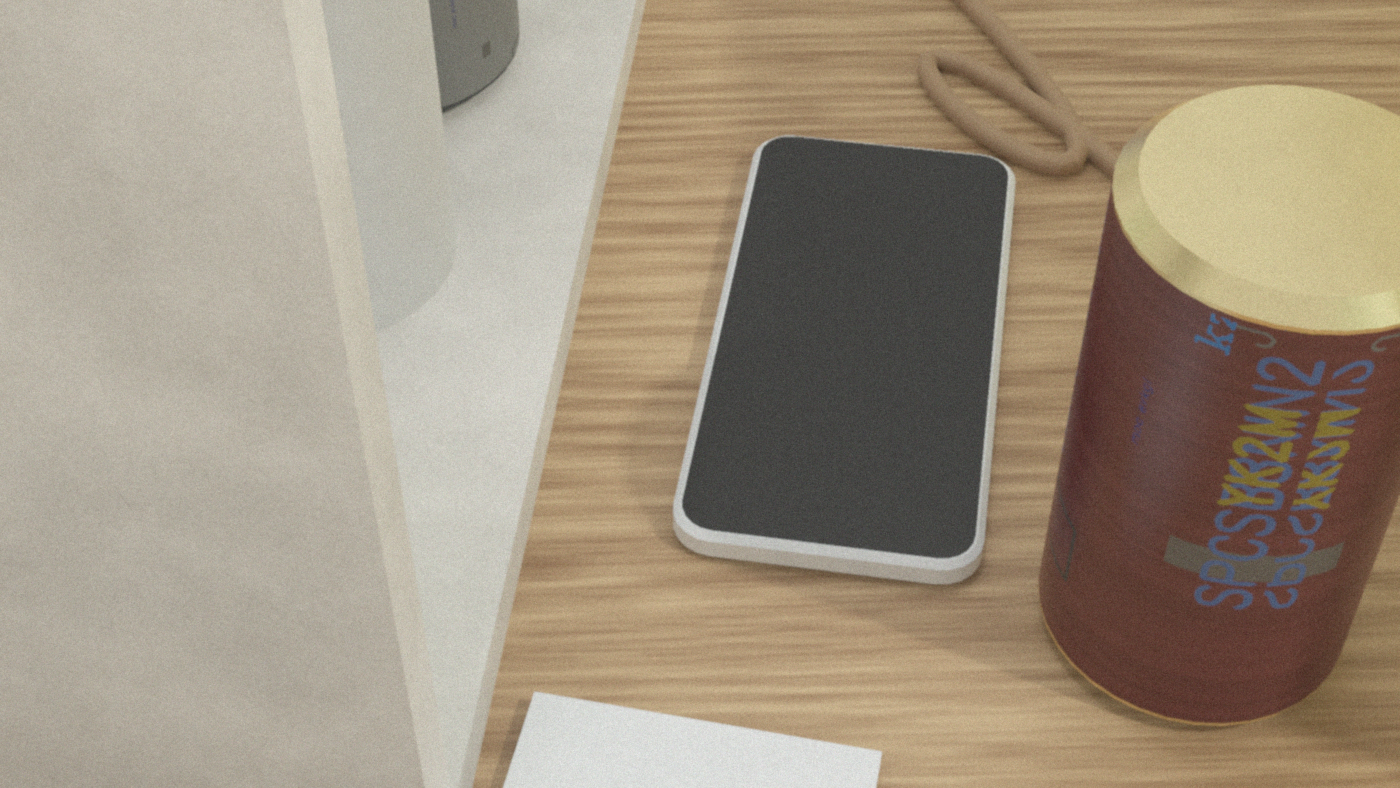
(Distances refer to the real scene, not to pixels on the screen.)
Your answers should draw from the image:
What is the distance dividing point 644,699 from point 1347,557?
5.75 inches

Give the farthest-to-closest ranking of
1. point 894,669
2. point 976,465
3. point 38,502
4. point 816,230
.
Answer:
point 816,230, point 976,465, point 894,669, point 38,502

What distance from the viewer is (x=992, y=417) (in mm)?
476

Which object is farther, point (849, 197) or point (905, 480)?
point (849, 197)

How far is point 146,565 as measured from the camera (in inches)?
12.78

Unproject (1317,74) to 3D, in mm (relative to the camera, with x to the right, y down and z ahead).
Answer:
(177, -92, 580)

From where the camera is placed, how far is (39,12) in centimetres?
24.7

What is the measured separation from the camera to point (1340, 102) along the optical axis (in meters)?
0.37

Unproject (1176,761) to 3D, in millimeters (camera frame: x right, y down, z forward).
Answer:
(99, 76, 418)

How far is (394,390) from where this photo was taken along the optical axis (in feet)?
1.55

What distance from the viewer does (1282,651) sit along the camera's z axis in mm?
403

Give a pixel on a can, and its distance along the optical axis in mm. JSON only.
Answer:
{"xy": [1232, 406], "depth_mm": 354}

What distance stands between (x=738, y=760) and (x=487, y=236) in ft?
0.54

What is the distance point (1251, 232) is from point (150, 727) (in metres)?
0.21

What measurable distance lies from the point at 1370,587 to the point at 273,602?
25.0 cm

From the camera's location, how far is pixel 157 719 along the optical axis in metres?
0.36

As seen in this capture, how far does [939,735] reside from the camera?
422 mm
